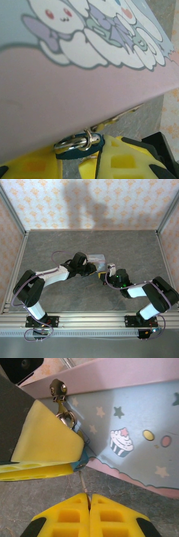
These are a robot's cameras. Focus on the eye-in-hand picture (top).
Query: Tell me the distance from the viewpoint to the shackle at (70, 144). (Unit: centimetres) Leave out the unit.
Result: 7
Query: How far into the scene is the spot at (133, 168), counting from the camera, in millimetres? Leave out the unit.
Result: 65
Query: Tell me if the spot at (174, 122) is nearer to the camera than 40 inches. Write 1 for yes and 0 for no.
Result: 1
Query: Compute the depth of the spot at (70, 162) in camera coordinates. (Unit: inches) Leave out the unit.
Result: 9
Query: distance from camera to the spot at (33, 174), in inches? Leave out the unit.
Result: 2
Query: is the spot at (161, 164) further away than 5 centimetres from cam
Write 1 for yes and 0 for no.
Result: 1
